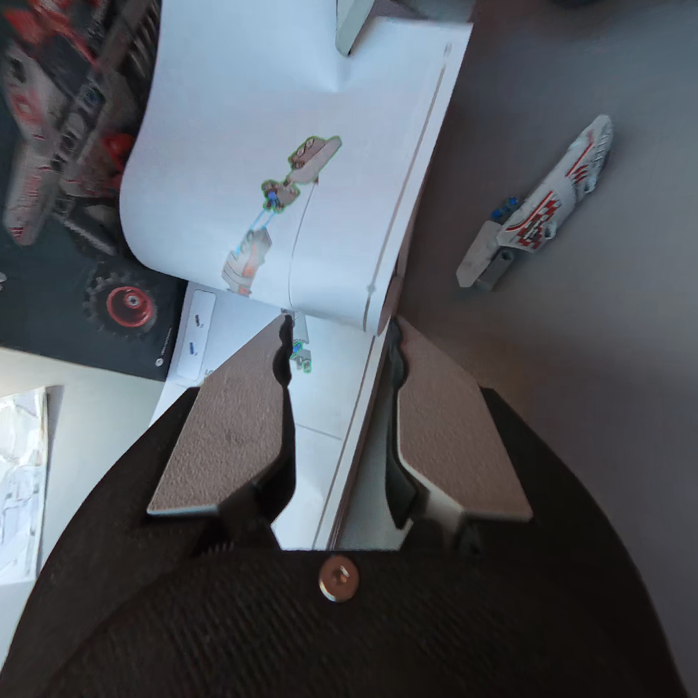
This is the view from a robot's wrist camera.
please estimate depth for point (256, 505)
Roughly is fine. Answer: 0.07 meters
please estimate depth for point (152, 409)
Roughly is fine. Answer: 0.20 meters
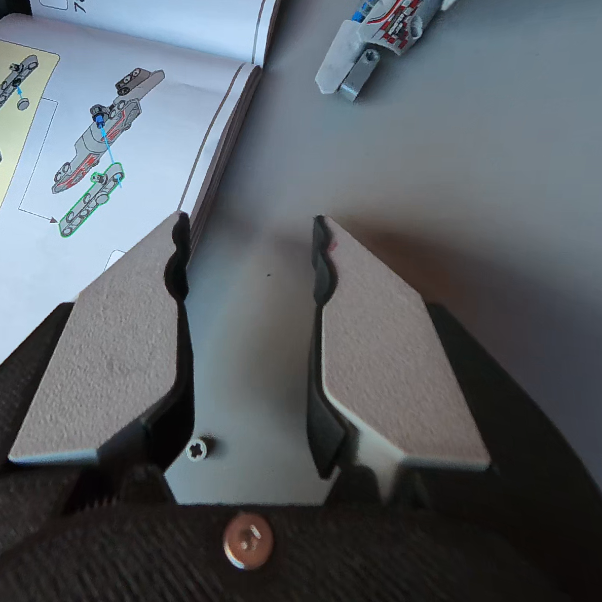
please estimate depth for point (451, 443)
Roughly is fine. Answer: 0.07 meters
please estimate depth for point (441, 172)
Roughly is fine. Answer: 0.17 meters
